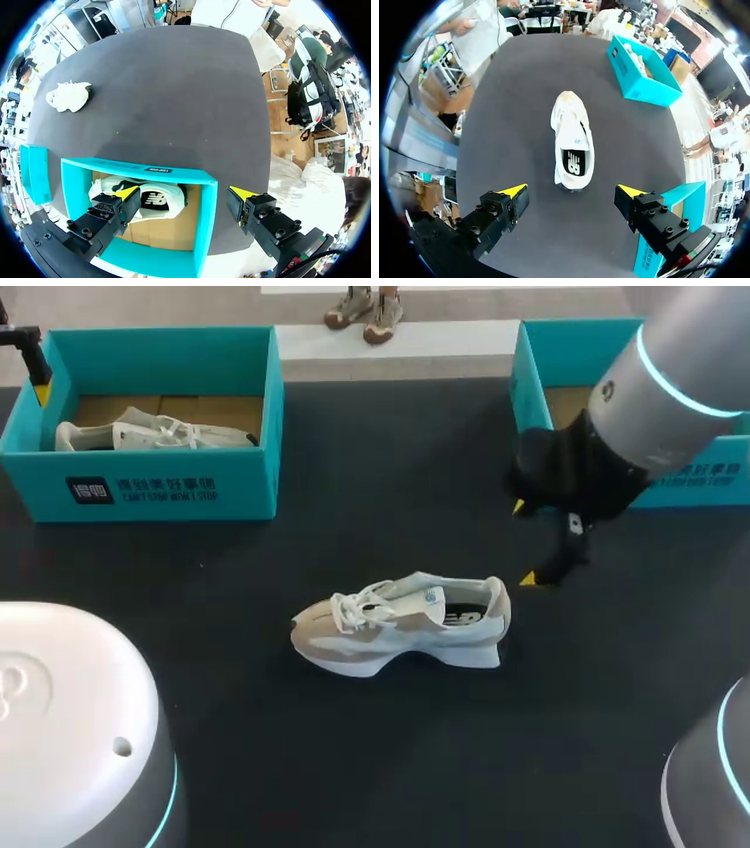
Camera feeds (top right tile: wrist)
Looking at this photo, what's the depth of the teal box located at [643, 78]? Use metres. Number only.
0.328

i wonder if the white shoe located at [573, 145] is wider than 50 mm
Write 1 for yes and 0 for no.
1

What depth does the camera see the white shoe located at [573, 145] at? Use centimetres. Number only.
26.5

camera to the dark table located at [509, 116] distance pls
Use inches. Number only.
14.3

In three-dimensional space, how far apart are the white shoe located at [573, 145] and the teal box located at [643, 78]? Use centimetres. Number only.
33.8

